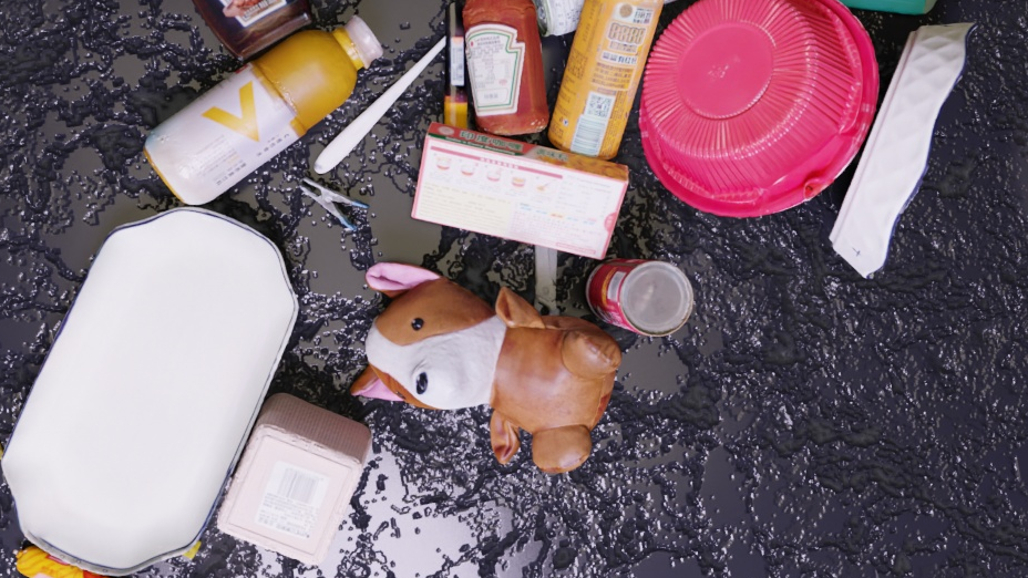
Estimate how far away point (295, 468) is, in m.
0.693
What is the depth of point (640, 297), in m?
0.741
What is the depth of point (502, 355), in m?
0.689
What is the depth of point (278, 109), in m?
0.736
